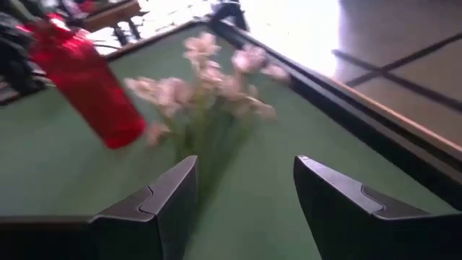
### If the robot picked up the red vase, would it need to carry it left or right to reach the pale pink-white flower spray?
right

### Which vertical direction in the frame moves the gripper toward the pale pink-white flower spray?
up

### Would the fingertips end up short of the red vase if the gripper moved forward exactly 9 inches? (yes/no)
No.

